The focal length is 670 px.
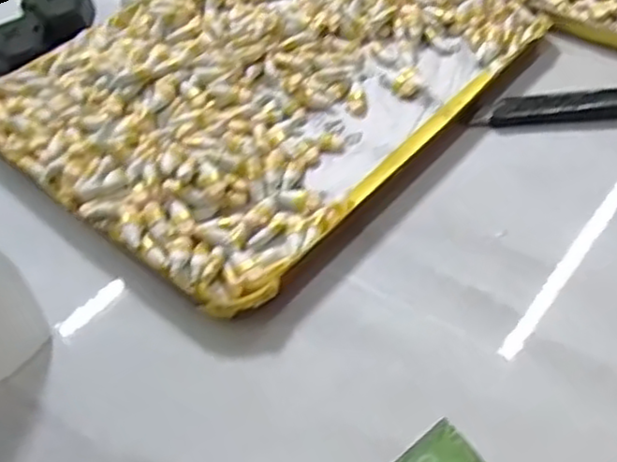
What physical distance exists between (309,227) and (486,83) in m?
0.125

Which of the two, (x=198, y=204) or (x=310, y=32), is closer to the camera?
(x=198, y=204)

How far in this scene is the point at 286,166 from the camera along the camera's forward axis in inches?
11.95

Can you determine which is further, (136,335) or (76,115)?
(76,115)

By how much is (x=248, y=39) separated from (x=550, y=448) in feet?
0.802

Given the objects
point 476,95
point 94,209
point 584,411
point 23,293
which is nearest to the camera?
point 584,411

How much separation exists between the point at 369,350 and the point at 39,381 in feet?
0.399

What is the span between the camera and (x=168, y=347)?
259mm

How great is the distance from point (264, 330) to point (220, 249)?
0.038 m

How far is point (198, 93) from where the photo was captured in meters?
0.337

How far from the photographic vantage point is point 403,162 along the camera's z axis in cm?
30.7

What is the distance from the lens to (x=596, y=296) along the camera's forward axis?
0.253 m

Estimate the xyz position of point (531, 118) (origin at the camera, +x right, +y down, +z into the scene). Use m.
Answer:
(0.107, -0.054, 0.315)

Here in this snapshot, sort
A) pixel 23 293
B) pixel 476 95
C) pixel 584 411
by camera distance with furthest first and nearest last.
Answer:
1. pixel 476 95
2. pixel 23 293
3. pixel 584 411

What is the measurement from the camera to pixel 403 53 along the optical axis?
1.144 ft

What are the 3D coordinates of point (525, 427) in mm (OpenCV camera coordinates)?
(72, 65, 221)

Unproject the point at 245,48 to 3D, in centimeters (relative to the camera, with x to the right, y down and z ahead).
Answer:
(-3.3, -9.6, 35.1)

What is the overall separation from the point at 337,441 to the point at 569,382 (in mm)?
83

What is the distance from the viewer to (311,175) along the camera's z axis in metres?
0.309

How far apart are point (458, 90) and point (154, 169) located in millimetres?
154

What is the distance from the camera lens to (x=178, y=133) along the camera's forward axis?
31.1 centimetres

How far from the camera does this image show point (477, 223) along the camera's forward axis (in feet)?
0.925

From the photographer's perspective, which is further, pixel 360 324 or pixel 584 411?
pixel 360 324
